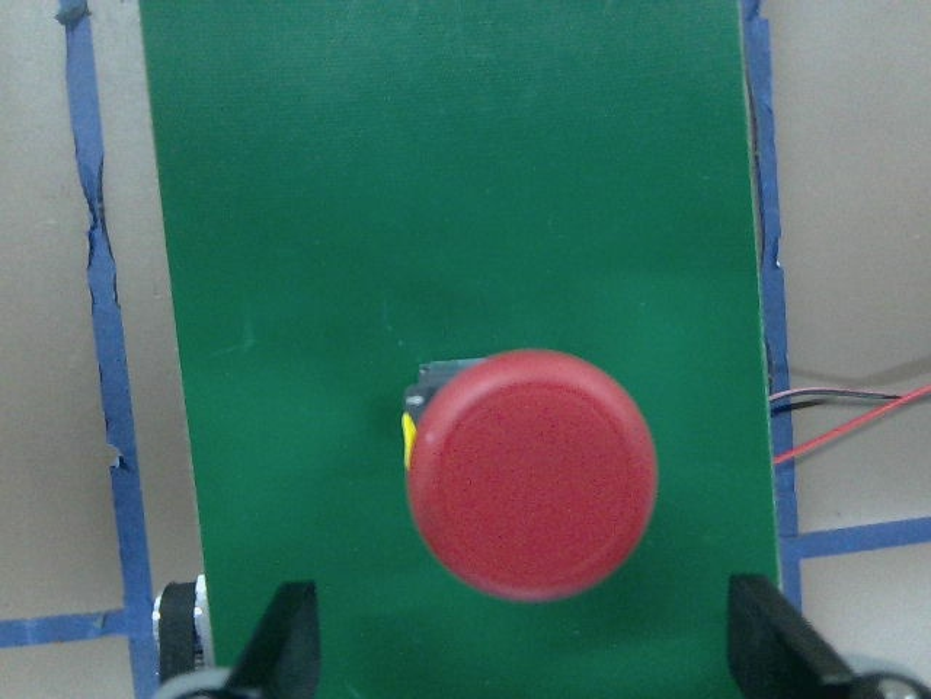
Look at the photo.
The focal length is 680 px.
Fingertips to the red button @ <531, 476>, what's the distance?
4.4 centimetres
